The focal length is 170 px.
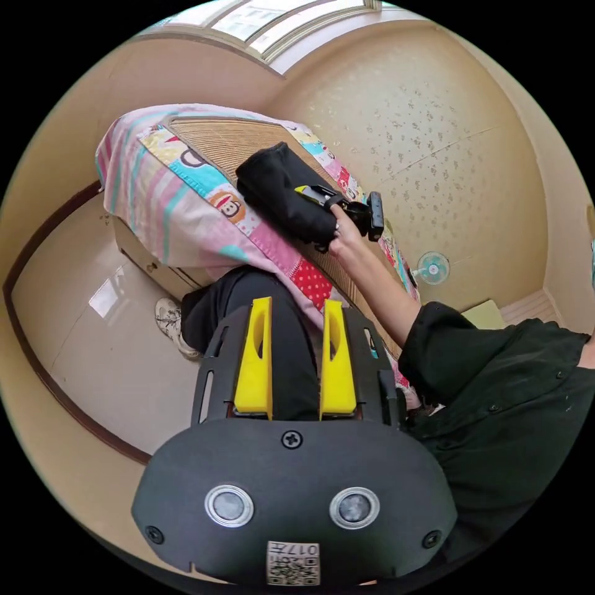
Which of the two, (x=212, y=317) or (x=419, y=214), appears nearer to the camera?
(x=212, y=317)

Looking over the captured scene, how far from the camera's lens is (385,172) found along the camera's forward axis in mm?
1324

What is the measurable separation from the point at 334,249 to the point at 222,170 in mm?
308

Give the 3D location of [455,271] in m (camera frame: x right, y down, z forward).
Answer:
(2.112, -0.451, 1.802)

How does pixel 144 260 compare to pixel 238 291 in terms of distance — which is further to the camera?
pixel 144 260

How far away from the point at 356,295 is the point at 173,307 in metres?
0.70

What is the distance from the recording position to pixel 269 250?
1.133ft

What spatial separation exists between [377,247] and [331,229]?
898 millimetres

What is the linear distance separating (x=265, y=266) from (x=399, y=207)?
191.7cm

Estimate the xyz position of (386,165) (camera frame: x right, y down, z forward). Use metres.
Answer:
(0.846, -1.357, 1.265)

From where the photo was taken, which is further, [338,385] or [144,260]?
[144,260]

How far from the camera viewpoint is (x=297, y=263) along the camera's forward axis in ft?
1.29

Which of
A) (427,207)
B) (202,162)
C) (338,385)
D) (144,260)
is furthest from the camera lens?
(427,207)

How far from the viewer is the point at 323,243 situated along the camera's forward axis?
1.198ft

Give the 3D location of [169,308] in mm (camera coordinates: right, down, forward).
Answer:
(-537, 16, 605)

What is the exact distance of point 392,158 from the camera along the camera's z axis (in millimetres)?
1201

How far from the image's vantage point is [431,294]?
86.36 inches

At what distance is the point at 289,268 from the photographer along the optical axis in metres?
0.37

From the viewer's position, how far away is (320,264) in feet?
1.49

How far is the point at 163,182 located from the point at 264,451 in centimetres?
43.3

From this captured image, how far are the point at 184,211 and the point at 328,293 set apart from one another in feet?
1.23

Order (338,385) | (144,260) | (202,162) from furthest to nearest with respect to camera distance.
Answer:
(144,260) > (202,162) > (338,385)

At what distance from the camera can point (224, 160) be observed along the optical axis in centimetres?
30.9
